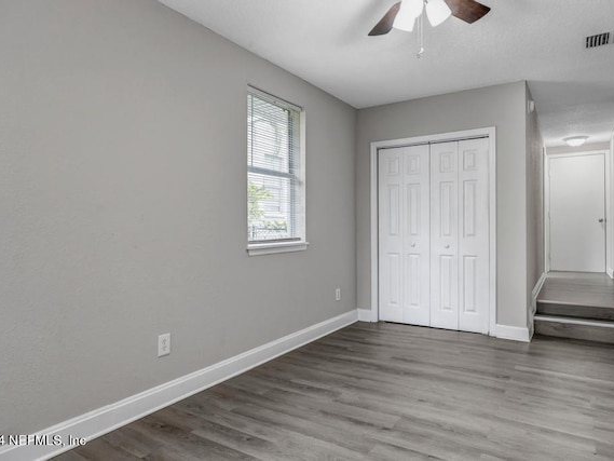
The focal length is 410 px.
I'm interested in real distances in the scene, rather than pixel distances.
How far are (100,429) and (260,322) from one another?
4.59 ft

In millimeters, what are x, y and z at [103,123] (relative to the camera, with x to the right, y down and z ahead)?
(-1096, -574, 2211)

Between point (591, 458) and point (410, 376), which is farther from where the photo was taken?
point (410, 376)

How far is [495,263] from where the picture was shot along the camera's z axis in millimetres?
4032

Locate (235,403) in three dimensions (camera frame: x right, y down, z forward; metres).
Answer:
(-0.44, 1.08, 2.57)

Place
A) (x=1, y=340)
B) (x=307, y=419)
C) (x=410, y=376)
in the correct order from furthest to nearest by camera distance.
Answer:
(x=410, y=376)
(x=307, y=419)
(x=1, y=340)

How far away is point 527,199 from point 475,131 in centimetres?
83

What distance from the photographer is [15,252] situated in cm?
185

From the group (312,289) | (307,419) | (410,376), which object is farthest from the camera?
(312,289)

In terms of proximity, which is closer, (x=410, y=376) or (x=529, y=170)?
(x=410, y=376)

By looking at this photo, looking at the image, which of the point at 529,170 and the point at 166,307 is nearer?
the point at 166,307

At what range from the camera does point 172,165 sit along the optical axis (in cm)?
260

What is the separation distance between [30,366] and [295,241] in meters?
2.28

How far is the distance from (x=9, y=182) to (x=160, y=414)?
58.7 inches

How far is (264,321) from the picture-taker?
11.1 feet

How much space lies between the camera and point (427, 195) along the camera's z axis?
443 cm

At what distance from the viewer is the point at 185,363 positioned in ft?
8.81

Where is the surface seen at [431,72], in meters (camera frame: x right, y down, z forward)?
(1.11, -1.41, 3.67)

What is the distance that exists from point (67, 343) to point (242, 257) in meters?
1.35

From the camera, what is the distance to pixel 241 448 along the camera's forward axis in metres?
2.04

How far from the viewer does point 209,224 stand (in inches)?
113

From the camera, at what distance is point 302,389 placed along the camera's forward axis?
2785mm

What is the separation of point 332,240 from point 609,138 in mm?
5433
